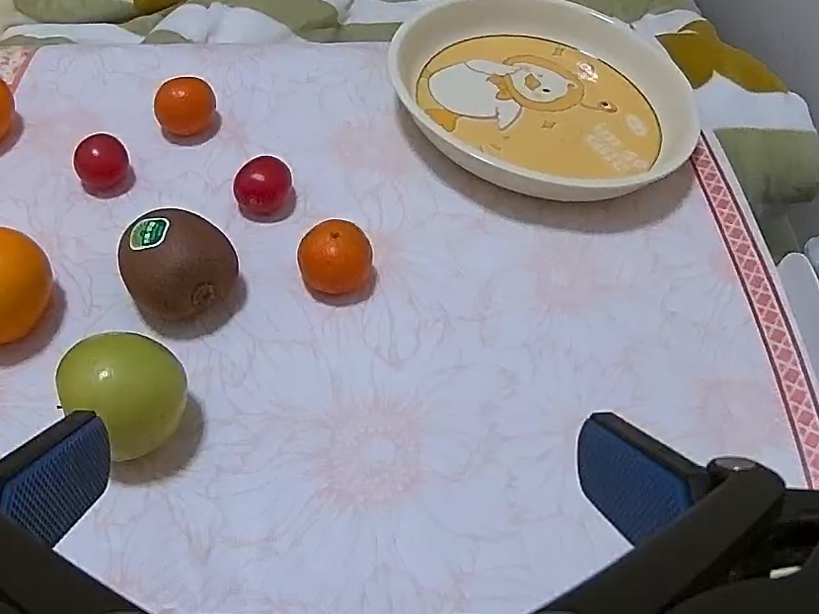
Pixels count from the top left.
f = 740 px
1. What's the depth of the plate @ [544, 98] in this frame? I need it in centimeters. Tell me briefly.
In camera coordinates, the plate @ [544, 98] has a depth of 46.7 centimeters.
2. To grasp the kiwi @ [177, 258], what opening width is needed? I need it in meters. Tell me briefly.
The estimated width of the kiwi @ [177, 258] is 0.052 meters.
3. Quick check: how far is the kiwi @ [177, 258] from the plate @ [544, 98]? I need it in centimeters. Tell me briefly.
The distance from the kiwi @ [177, 258] to the plate @ [544, 98] is 27.0 centimeters.
